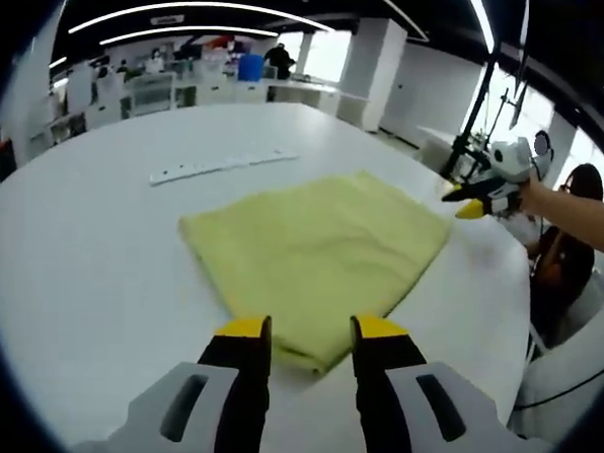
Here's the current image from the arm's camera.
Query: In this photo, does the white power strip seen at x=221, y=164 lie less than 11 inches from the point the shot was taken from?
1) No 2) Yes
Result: 1
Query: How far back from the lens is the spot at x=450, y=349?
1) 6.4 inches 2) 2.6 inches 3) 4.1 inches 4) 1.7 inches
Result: 1
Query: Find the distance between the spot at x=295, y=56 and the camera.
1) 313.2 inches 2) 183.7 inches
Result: 2
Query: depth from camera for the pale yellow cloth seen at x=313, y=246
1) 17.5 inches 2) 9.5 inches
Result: 2
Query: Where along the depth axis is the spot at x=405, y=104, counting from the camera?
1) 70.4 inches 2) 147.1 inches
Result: 2
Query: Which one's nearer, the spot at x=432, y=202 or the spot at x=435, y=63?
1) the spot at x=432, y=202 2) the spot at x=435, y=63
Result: 1
